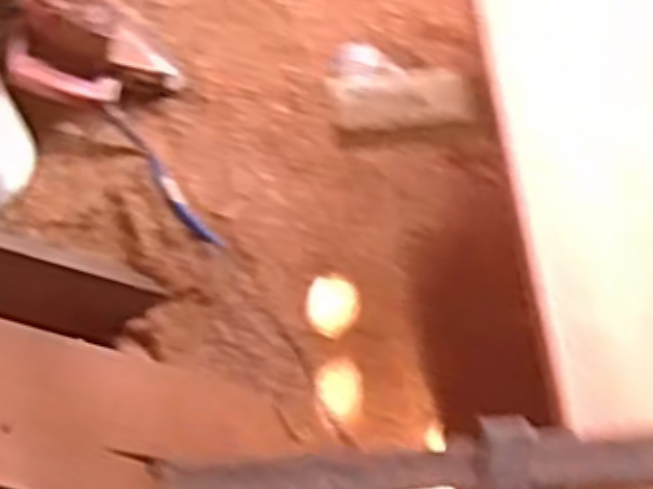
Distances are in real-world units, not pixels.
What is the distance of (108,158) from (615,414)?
1127 millimetres

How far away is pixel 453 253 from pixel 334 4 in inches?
17.52

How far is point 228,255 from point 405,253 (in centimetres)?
24.1

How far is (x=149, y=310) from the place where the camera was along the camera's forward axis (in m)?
1.57

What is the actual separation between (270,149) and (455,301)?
0.35 m

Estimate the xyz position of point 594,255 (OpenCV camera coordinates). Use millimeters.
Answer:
(170, 7, 762)

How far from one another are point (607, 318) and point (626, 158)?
4.79 inches

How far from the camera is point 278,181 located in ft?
5.47

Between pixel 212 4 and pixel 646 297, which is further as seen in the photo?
pixel 212 4

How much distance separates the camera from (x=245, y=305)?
159.5 cm

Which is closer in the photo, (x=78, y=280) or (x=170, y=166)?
(x=78, y=280)

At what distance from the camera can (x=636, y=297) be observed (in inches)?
29.49

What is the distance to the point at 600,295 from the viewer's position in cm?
74.9

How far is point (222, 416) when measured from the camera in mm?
1325

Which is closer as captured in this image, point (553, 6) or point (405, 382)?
point (553, 6)

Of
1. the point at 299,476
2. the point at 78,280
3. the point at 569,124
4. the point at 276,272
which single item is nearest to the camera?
the point at 299,476

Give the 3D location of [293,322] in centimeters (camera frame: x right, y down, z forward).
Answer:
(-4.3, 10.2, 159.0)

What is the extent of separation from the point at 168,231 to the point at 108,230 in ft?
0.26

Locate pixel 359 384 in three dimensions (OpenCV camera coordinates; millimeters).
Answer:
(42, 179, 1561)

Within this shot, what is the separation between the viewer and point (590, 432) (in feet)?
2.32

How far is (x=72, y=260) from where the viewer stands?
1.57m

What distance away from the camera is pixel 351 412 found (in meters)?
1.55

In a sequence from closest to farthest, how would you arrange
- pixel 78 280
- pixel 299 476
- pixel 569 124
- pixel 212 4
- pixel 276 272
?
pixel 299 476 < pixel 569 124 < pixel 78 280 < pixel 276 272 < pixel 212 4
